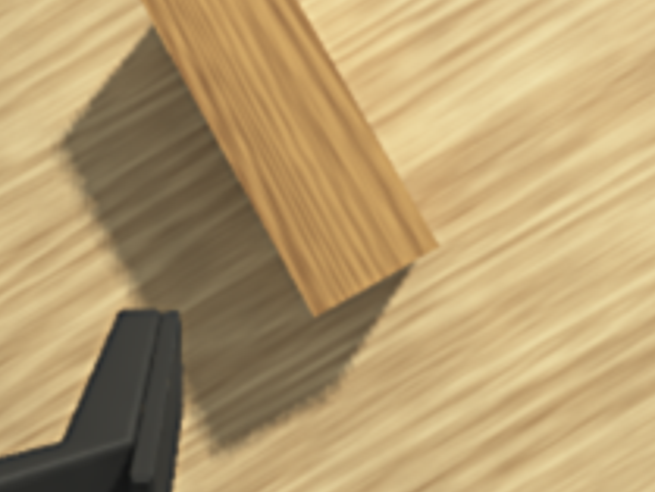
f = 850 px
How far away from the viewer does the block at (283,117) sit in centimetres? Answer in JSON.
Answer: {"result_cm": 33.4}
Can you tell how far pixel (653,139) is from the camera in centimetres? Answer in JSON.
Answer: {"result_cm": 38.5}
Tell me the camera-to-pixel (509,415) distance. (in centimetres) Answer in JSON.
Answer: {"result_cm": 38.5}
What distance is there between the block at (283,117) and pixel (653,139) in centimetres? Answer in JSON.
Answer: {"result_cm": 17.0}
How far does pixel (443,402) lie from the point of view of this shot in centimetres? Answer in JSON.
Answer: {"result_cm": 38.6}
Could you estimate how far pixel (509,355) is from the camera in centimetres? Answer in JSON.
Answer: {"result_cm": 38.5}
